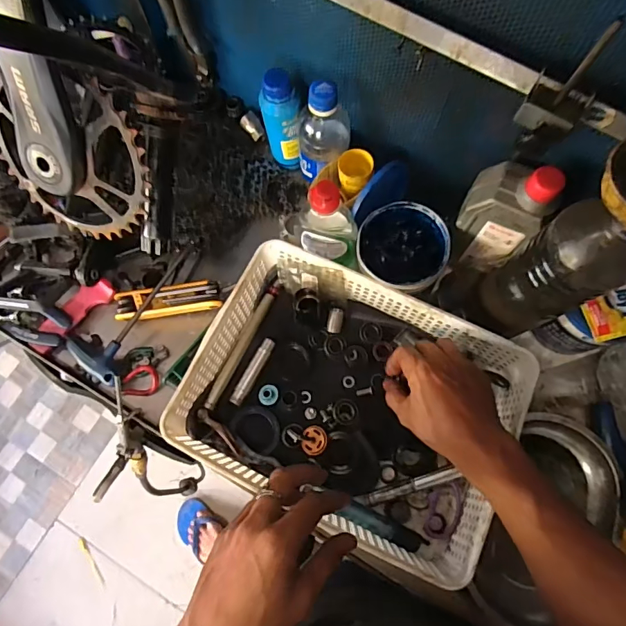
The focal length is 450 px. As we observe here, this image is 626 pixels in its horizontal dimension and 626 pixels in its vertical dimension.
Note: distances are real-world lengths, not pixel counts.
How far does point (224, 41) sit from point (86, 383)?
0.440 meters

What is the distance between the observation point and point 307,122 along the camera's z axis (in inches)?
20.13

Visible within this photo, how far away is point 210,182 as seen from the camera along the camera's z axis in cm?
58.8

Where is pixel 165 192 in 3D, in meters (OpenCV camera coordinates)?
(-0.123, -0.101, 0.376)

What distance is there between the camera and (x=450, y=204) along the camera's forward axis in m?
0.546

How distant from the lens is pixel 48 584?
4.035ft

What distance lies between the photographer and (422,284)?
0.492 m

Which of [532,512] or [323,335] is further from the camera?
[323,335]

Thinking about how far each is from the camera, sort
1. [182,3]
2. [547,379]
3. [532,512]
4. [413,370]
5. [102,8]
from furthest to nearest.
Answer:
[102,8], [547,379], [182,3], [413,370], [532,512]

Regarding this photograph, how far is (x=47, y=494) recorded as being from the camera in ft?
4.268

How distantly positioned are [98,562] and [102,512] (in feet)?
0.421

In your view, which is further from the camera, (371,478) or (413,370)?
(371,478)

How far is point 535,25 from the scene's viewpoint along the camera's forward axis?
1.145 ft

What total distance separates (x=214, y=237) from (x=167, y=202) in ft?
0.675

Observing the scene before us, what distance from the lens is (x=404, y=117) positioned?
0.494 meters

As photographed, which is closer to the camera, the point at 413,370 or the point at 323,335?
the point at 413,370

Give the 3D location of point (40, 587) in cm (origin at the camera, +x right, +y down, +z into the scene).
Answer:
(-73.8, 74.4, 122.6)

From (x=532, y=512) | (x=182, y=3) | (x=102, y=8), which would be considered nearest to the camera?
(x=532, y=512)

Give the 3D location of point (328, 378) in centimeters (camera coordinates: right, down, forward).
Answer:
(1.9, 7.8, 54.1)

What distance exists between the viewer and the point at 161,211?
1.251ft

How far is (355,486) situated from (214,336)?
8.95 inches

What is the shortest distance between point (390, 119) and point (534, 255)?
0.229 metres

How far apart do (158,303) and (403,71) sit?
0.380 m
